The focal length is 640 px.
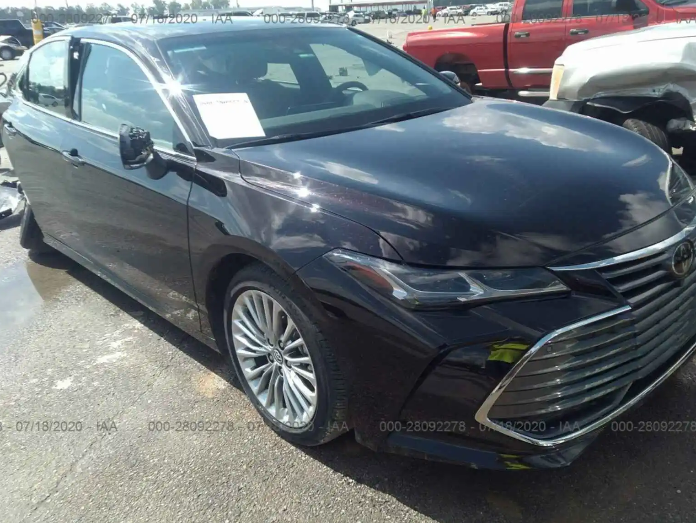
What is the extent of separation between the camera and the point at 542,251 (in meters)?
2.13

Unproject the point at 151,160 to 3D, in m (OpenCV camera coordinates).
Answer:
(-0.93, -0.48, 3.06)

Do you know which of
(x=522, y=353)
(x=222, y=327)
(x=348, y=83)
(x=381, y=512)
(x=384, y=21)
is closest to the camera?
(x=522, y=353)

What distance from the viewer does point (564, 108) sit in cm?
572

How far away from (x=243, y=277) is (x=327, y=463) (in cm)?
87

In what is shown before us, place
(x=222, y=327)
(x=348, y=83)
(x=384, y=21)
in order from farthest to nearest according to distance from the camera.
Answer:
(x=384, y=21) → (x=348, y=83) → (x=222, y=327)

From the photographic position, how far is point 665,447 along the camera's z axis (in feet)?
8.46

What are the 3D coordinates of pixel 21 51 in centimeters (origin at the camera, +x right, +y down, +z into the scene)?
(-1754, -1129, 3487)

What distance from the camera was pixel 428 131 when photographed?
2998 millimetres

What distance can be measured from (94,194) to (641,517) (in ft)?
10.5

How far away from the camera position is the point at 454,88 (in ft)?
12.9

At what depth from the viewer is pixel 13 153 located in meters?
4.82

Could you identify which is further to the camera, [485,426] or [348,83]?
[348,83]

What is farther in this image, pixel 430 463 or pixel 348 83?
pixel 348 83

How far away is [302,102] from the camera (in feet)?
10.8

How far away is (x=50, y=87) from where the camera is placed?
438 centimetres

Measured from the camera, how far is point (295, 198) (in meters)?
2.48

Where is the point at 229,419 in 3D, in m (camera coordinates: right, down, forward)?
(-0.57, 0.76, 3.08)

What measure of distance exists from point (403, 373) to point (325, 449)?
83cm

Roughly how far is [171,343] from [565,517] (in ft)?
8.01

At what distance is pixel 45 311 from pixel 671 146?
200 inches

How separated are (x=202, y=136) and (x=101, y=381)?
151 centimetres
